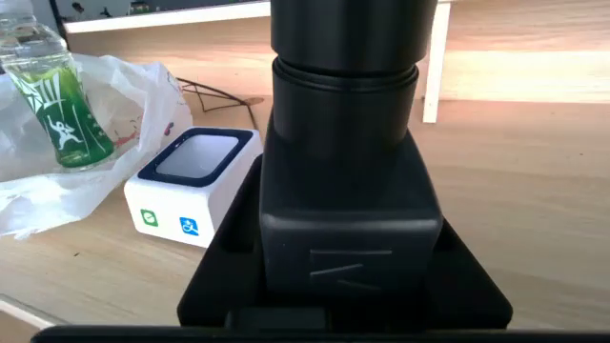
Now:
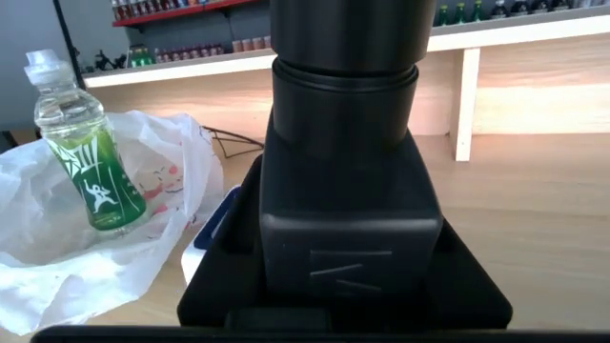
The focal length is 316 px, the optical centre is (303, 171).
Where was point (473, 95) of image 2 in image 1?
[441, 57]
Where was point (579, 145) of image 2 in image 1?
[547, 113]
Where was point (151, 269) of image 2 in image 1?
[95, 195]
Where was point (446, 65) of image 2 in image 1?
hidden
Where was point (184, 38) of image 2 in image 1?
out of view
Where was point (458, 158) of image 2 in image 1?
[425, 120]
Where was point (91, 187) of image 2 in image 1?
[54, 123]
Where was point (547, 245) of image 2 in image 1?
[482, 198]
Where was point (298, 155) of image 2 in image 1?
on the gripper
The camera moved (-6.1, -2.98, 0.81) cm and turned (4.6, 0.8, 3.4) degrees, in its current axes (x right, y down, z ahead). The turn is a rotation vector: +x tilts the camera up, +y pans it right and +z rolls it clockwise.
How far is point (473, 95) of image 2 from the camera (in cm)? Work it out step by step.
Match in image 1: (441, 57)
Lens distortion: small
Without the rotation = (441, 57) rotated by (-4.6, -0.8, -3.4) degrees = (426, 78)
Shift in x = 426 - 473 = -47 px
Pixels from centre = 426 - 303 = 123 px
Depth = (focal length * move right - pixels from centre * move ahead) / shift = (316 * (-6.1) - 123 * 0.81) / (-47) = (-1927.6 - 99.63) / (-47) = -2027.23 / (-47) = 43.1 cm
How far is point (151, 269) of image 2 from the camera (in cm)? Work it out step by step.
Match in image 1: (95, 195)
Lens distortion: small
Without the rotation = (95, 195) rotated by (-4.6, -0.8, -3.4) degrees = (89, 234)
Shift in x = 89 - 151 = -62 px
Pixels from centre = 89 - 303 = -214 px
Depth = (focal length * move right - pixels from centre * move ahead) / shift = (316 * (-6.1) - (-214) * 0.81) / (-62) = (-1927.6 - (-173.34)) / (-62) = -1754.26 / (-62) = 28.3 cm
